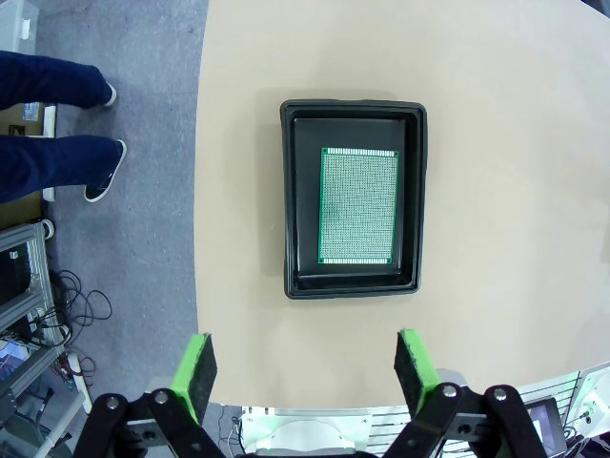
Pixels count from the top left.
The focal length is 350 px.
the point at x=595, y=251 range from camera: 377 millimeters.
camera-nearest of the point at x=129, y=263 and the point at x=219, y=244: The point at x=219, y=244.
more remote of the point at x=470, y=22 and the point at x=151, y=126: The point at x=151, y=126.
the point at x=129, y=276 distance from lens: 1263 millimeters.
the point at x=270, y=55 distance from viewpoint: 313 millimeters.
